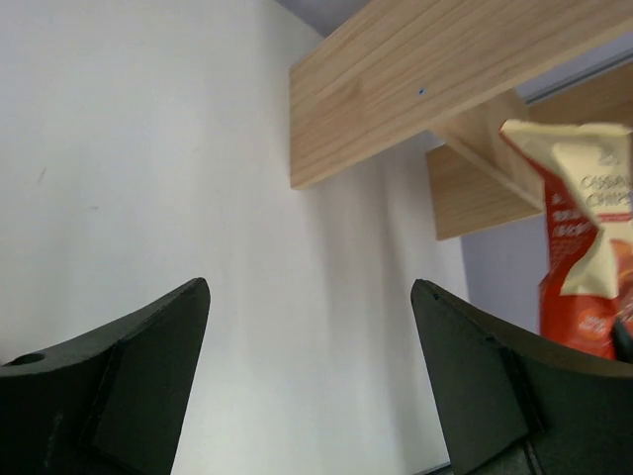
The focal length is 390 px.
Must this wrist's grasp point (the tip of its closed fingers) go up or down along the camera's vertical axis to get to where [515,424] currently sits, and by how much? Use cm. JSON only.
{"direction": "down", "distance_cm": 1.7}

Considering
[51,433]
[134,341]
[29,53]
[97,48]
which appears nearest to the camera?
[51,433]

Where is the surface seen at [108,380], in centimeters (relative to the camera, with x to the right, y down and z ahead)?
(-4.3, 2.8, 7.8)

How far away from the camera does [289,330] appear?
46.2cm

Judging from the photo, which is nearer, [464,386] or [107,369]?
[107,369]

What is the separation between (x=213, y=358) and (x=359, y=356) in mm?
227

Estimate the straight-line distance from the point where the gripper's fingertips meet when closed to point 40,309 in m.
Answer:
0.262

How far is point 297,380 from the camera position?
45.2cm

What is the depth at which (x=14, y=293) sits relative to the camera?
0.945 feet

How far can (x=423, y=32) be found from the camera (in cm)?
40.6

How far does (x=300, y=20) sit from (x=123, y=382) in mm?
685

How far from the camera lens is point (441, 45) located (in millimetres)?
386

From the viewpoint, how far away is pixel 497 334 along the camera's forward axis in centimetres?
9.1

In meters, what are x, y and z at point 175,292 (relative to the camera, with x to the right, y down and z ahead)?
(-0.048, 0.017, 0.128)

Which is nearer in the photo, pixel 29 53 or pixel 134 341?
pixel 134 341

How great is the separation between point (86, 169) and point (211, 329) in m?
0.190

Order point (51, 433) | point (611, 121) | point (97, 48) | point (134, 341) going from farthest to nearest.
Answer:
point (611, 121), point (97, 48), point (134, 341), point (51, 433)

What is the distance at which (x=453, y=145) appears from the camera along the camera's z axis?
1.410 feet

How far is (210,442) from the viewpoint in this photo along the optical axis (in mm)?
363

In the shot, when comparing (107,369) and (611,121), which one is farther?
(611,121)

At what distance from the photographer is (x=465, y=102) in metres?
0.358

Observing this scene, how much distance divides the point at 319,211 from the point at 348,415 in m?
0.276

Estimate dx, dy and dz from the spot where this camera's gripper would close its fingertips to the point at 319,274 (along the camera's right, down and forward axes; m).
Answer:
(0.005, 0.026, 0.374)

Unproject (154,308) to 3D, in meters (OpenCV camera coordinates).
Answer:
(-0.047, 0.019, 0.111)

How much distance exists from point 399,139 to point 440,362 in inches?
13.11

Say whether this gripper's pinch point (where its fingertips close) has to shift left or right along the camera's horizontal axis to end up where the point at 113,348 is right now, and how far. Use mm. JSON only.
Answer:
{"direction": "left", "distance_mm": 42}

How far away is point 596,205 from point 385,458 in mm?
409
